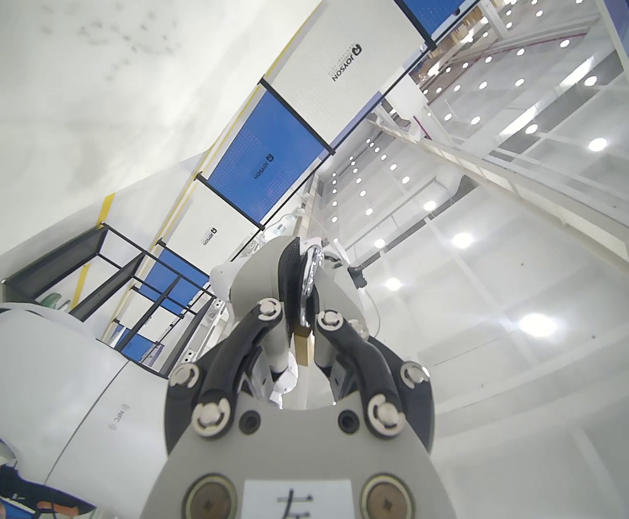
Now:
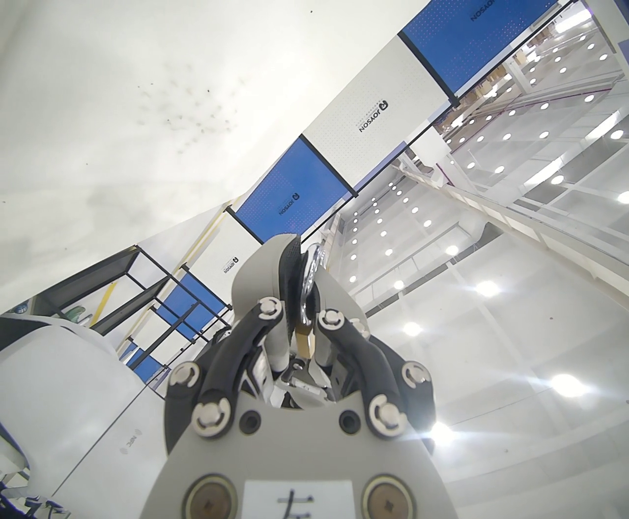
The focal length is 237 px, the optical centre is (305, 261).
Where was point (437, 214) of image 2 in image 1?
[415, 170]
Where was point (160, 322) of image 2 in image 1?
[144, 300]
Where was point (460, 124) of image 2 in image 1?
[436, 72]
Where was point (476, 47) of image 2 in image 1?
out of view
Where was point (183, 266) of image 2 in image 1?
[159, 242]
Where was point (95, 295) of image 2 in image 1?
[68, 280]
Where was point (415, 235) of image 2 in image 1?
[394, 192]
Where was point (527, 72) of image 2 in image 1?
[503, 15]
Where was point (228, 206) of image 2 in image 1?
[198, 173]
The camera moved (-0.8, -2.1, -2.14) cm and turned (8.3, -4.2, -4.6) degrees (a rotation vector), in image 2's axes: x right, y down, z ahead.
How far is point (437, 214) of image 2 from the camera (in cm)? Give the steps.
Same point in image 1: (415, 170)
Lens distortion: small
Without the rotation = (415, 170) rotated by (-8.3, 4.2, 4.6) degrees = (437, 214)
Shift in x = 437 − 437 = 0 px, too small to triangulate
Depth ≈ 965.3 cm
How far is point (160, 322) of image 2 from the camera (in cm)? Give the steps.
Same point in image 1: (144, 300)
Lens distortion: small
Without the rotation = (144, 300) rotated by (-8.3, 4.2, 4.6) degrees = (160, 321)
Shift in y = 321 − 322 = -1 px, too small to triangulate
Depth ≈ 585.8 cm
